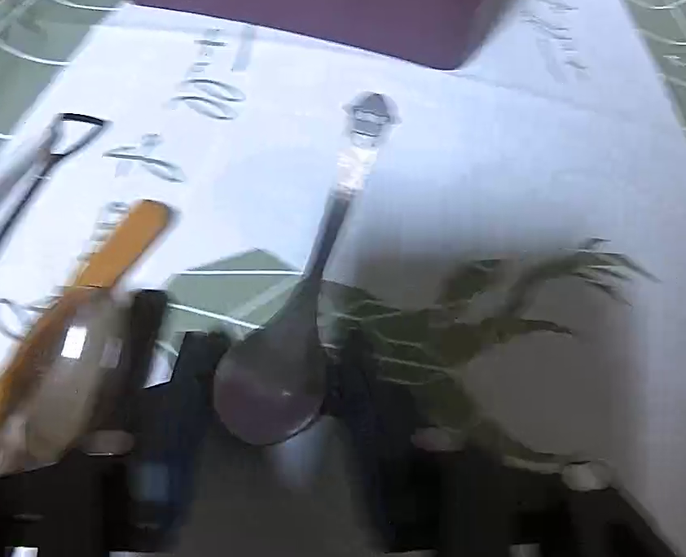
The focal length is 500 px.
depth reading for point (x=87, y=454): 3 in
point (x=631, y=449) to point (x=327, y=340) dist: 4 in
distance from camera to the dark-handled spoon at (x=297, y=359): 5 in
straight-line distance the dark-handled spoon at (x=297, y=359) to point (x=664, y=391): 5 in
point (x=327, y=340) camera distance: 5 in
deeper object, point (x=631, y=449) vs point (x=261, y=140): point (x=261, y=140)
